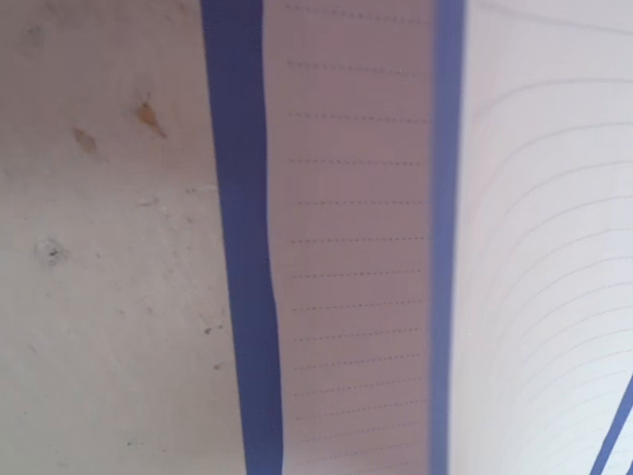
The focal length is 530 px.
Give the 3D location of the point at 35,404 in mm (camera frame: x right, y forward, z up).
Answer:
(-65, 144, -38)

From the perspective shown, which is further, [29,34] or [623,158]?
[623,158]

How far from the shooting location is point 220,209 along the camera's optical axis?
12.6cm

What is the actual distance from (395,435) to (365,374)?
0.095 ft

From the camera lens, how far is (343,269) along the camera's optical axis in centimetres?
13.6

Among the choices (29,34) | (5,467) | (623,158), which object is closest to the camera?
(29,34)

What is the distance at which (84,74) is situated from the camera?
0.367 feet

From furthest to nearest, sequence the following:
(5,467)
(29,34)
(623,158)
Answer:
(5,467), (623,158), (29,34)

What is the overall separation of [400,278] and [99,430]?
85 mm

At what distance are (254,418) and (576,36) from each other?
124 mm

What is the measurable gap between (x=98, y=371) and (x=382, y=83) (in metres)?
0.092

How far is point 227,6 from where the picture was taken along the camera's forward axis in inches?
4.27

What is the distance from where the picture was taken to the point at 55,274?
129 mm

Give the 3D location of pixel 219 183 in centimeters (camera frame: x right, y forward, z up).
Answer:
(-1.9, 12.3, 1.0)

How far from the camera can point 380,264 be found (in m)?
0.136

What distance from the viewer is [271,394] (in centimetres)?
15.2

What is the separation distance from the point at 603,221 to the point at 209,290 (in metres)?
0.106

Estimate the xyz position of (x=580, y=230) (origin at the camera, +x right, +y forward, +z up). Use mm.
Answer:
(74, 139, 3)

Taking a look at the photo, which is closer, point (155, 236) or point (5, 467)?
point (155, 236)

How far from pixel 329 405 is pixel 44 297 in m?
0.074

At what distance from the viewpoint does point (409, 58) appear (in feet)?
0.376

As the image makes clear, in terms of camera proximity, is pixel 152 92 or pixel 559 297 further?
pixel 559 297

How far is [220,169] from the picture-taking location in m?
0.122
